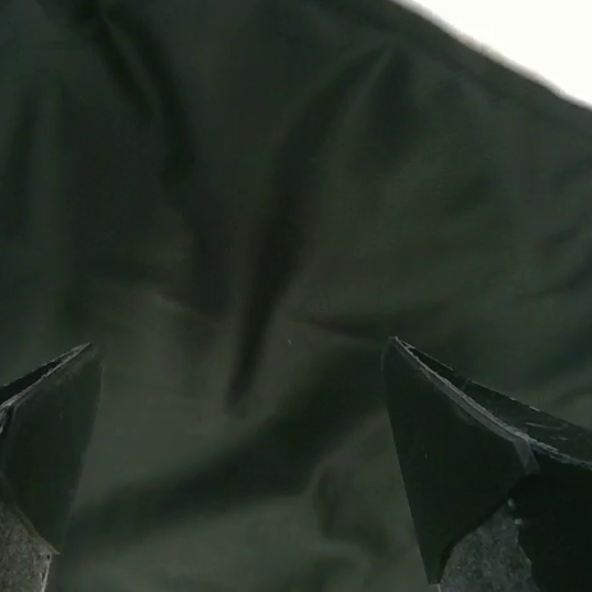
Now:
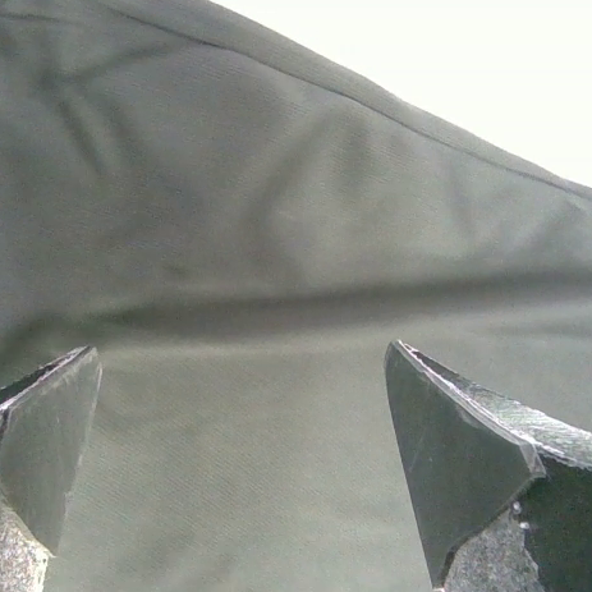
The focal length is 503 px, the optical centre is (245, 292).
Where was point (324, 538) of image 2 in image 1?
hidden
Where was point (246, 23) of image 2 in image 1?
out of view
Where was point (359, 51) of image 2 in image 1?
out of view
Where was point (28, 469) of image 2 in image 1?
on the gripper
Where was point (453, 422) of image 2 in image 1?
on the gripper
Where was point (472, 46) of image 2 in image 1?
out of view
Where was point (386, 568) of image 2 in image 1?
hidden
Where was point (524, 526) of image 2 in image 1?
on the gripper
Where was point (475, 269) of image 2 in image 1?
out of view
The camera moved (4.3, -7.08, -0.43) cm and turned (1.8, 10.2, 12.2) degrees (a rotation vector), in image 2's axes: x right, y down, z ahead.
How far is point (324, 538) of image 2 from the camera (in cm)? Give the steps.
In image 1: hidden, so can't triangulate
Estimated depth ≈ 22.2 cm
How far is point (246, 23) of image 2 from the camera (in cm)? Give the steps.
In image 1: out of view, so can't triangulate
Estimated depth ≈ 14.5 cm
